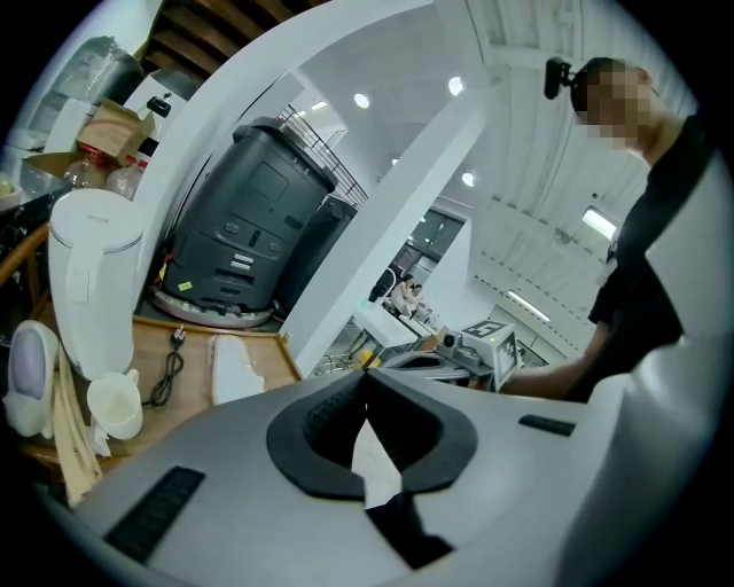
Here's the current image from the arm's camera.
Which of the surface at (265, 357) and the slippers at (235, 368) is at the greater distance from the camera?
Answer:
surface at (265, 357)
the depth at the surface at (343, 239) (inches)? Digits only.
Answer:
35.8
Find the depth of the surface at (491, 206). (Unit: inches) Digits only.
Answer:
82.5
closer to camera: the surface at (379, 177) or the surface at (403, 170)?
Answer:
surface at (403, 170)
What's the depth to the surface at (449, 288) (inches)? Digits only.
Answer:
209.5
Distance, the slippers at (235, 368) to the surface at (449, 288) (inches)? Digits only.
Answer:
230.6
